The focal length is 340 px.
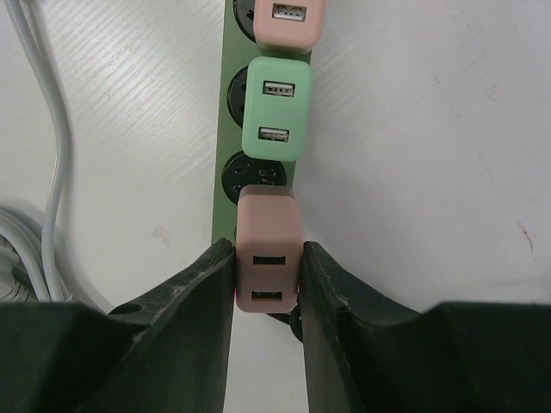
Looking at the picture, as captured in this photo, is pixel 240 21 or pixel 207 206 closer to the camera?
pixel 240 21

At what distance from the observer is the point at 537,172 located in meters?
0.218

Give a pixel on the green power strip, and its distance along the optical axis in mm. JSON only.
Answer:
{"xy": [225, 129], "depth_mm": 183}

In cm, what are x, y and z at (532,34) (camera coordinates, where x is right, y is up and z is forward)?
(14.5, 9.5, 18.8)

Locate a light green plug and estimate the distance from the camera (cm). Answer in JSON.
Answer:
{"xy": [278, 107], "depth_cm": 13.2}

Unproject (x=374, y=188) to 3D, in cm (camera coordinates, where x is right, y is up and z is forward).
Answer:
(6.7, 1.0, 22.3)

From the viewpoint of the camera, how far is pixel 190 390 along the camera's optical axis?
0.247ft

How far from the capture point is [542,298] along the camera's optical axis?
0.255 metres

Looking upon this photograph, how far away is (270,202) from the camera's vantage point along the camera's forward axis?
5.61 inches

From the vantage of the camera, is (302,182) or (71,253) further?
(71,253)

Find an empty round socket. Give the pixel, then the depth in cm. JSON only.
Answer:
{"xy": [255, 175], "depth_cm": 18.9}

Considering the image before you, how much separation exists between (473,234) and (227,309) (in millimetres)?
192

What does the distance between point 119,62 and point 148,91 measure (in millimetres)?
22

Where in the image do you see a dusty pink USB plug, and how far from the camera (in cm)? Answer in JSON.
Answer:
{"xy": [269, 225], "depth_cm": 12.9}

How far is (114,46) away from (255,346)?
0.774ft

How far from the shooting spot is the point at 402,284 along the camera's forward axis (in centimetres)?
25.1

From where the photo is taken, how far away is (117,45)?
19.3 cm

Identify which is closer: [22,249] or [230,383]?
[22,249]

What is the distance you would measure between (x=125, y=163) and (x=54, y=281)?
9.7 cm

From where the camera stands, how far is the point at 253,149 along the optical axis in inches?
5.42

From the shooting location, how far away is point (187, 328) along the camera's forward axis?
69mm
